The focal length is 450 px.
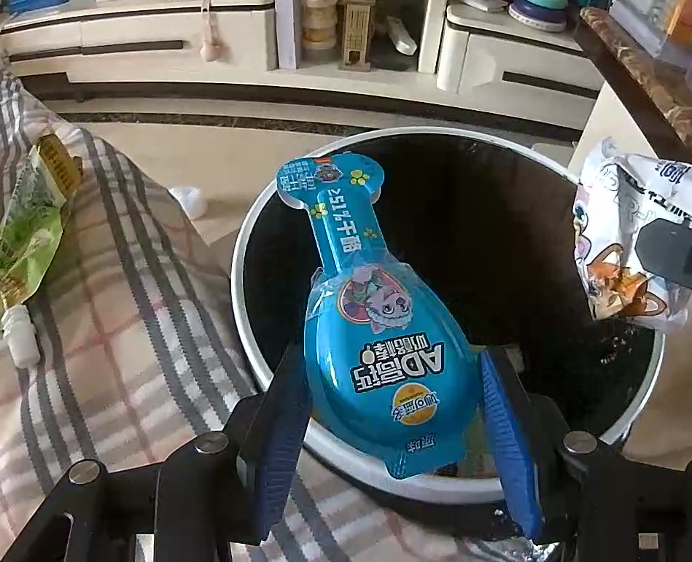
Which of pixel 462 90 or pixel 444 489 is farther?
pixel 462 90

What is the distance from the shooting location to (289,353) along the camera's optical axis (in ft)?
0.370

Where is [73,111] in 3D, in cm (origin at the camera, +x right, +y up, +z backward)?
(-85.2, 49.0, -111.8)

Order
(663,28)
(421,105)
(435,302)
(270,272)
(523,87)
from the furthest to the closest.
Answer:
(421,105)
(523,87)
(663,28)
(270,272)
(435,302)

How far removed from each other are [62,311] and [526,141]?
1.105m

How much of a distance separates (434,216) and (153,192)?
0.182 metres

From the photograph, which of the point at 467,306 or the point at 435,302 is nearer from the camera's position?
the point at 435,302

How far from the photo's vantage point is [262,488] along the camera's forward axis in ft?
0.247

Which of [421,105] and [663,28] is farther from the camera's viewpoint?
[421,105]

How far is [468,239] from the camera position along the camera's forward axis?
0.950ft

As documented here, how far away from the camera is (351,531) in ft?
0.475

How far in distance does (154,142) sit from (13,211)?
96.0 centimetres

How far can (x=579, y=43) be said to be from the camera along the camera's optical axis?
0.636 metres

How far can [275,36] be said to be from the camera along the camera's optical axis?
96.6cm

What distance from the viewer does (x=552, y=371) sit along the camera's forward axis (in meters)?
0.243

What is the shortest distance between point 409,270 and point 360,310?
19mm

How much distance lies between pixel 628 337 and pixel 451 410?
0.135 m

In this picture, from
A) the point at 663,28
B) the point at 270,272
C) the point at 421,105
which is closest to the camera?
the point at 270,272

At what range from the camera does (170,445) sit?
16.3cm

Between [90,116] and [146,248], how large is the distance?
1.194m

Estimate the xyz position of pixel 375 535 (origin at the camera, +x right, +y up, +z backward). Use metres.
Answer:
(0.008, -0.093, -0.145)

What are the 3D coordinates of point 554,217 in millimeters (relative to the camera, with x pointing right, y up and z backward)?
(124, 37, -246)

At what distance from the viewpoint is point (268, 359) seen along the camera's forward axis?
16.4 centimetres
